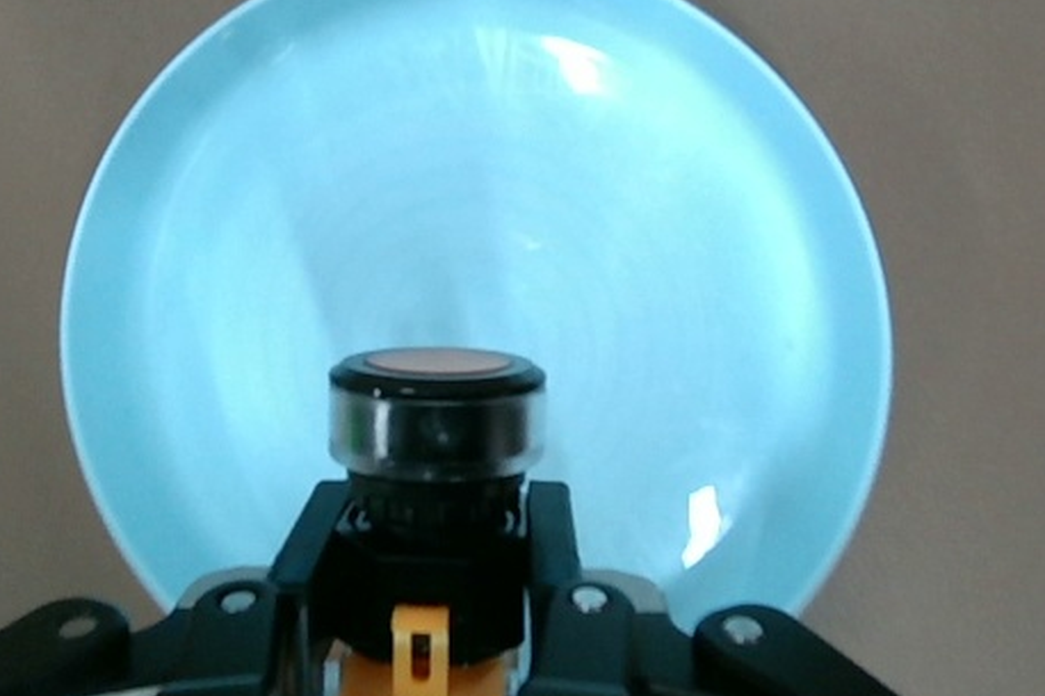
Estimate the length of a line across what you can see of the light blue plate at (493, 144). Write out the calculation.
Real size ≈ 18.1 cm
Edge pixels: (69, 262), (887, 294)
Size in the image = √((887 − 69)² + (294 − 262)²) = 819 px
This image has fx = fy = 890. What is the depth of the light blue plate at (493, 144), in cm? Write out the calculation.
Depth = focal length × real size ÷ size in the image = 890 × 18.1 ÷ 819 = 19.7 cm
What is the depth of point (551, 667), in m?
0.097
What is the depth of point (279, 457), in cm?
21.9
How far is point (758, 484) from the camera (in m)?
0.207
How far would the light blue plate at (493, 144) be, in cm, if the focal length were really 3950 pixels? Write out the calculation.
Depth = focal length × real size ÷ size in the image = 3950 × 18.1 ÷ 819 = 87.3 cm
